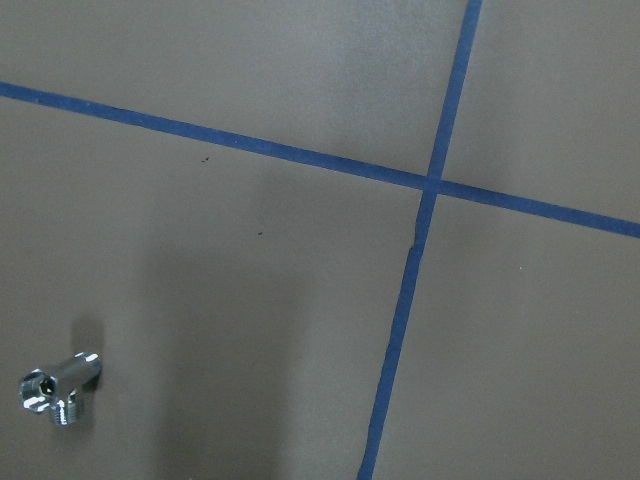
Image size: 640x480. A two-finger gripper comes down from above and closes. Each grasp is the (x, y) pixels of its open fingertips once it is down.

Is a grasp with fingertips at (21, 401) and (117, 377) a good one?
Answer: Yes

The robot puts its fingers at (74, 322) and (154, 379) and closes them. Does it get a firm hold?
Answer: No

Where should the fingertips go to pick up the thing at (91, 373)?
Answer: [[30, 429], [104, 353]]

